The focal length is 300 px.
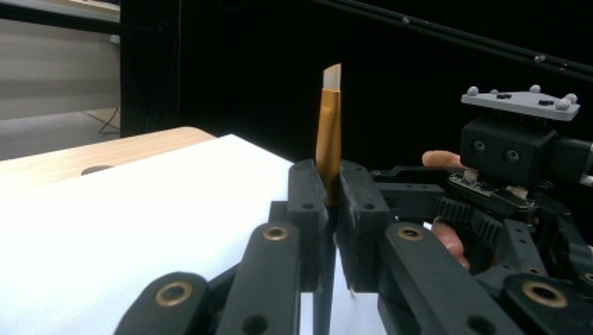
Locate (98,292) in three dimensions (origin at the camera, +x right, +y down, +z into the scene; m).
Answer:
(-0.151, 0.096, 0.231)

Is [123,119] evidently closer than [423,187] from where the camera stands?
No

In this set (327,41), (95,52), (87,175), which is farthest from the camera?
(95,52)

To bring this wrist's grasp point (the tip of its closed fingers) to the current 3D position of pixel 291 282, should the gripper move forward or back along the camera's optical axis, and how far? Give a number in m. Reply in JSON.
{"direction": "back", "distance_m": 0.058}

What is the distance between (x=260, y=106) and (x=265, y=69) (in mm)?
167

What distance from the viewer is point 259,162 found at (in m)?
0.531

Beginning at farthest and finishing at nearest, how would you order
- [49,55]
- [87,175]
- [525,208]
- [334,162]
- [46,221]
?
[49,55] > [87,175] > [46,221] > [525,208] > [334,162]

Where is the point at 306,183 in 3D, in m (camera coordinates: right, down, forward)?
(0.004, 0.005, 0.096)

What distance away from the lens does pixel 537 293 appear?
5.2cm

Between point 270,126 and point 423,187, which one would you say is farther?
point 270,126

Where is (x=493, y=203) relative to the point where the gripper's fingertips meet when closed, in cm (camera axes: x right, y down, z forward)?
(10.8, 1.5, 6.9)

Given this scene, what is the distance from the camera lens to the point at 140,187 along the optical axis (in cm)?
36.6

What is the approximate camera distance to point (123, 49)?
1178 millimetres

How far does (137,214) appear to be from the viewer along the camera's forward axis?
1.057 feet

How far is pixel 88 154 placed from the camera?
0.433m

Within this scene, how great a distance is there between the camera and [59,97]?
4.676 feet

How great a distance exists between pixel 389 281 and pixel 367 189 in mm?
27

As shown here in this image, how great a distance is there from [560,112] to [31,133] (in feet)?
6.887

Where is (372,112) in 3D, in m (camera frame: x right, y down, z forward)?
(0.296, -0.211, 1.164)

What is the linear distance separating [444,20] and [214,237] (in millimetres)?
1053

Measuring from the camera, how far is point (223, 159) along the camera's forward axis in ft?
1.633

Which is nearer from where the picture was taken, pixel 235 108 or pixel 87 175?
pixel 87 175

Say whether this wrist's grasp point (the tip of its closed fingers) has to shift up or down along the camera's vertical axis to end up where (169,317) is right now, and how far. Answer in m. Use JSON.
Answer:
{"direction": "down", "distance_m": 0.017}

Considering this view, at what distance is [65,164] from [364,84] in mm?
995

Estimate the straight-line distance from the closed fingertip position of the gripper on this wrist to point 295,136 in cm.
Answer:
122.9

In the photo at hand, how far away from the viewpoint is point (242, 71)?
1.389 m

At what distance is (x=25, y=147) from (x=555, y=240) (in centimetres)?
199.9
